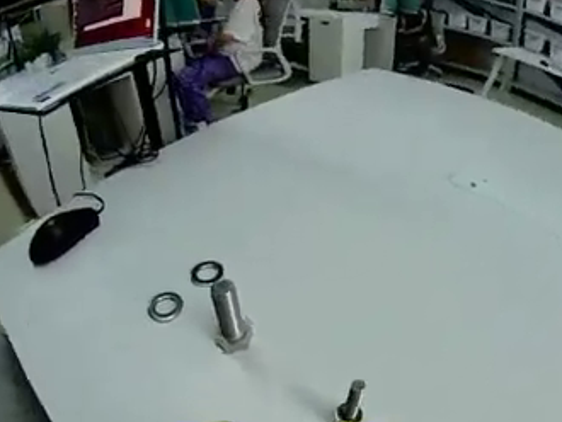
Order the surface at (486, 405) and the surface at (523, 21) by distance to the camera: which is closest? The surface at (486, 405).
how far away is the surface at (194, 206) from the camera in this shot 1.5 ft.
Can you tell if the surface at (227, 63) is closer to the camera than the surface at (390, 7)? Yes.
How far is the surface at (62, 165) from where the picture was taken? 6.2 ft.
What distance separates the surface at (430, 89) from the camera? 3.1 ft.
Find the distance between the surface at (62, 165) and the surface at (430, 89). 6.4 ft.
